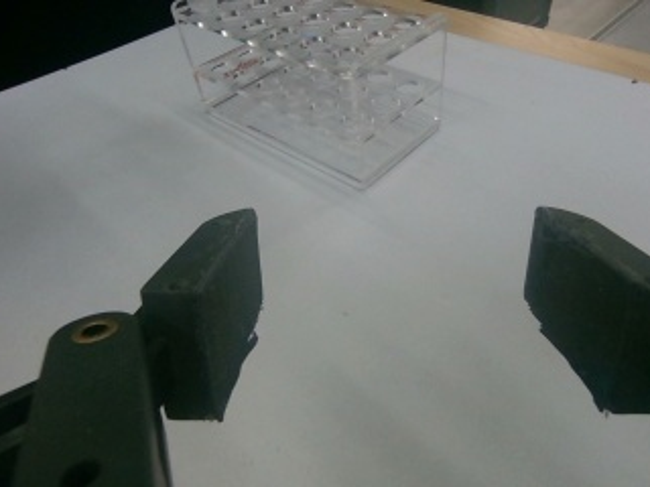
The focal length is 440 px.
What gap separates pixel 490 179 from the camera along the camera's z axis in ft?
0.818

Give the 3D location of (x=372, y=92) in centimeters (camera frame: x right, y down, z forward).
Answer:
(2.9, -9.2, 26.6)

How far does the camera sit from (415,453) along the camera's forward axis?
0.154 meters

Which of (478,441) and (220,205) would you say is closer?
(478,441)

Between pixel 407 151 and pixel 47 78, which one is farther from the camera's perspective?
pixel 47 78

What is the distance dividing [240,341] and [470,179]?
7.88 inches

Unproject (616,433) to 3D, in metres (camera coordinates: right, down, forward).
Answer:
(0.104, 0.068, 0.149)

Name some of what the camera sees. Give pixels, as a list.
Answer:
- acrylic rack [313, 86]

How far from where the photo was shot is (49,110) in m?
0.357

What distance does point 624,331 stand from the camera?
69mm

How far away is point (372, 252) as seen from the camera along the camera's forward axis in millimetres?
222

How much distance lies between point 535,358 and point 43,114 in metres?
0.379

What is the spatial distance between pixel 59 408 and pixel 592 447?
0.537 ft

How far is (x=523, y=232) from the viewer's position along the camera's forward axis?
21.9cm

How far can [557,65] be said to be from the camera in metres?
0.329

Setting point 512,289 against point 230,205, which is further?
point 230,205

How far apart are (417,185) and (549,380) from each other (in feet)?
0.421

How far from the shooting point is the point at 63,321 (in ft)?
0.703
